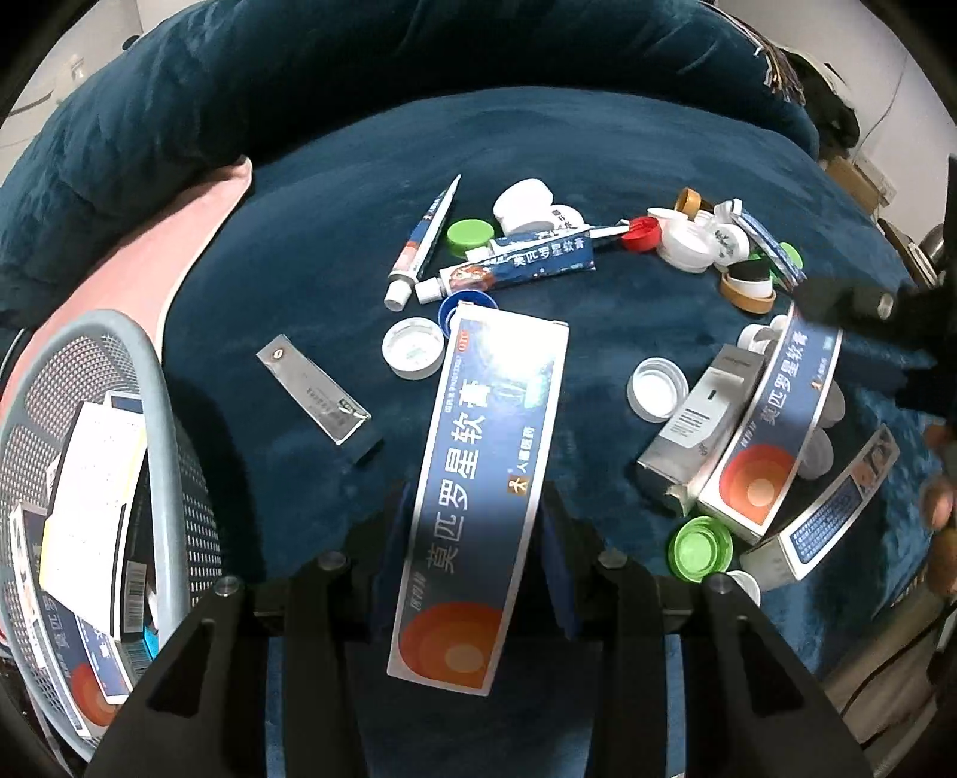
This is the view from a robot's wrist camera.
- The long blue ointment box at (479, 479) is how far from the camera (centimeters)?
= 10
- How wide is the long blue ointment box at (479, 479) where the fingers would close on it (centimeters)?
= 3
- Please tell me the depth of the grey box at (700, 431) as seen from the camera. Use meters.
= 0.14
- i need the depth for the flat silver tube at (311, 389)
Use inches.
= 6
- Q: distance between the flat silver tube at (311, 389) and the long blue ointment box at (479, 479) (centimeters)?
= 10
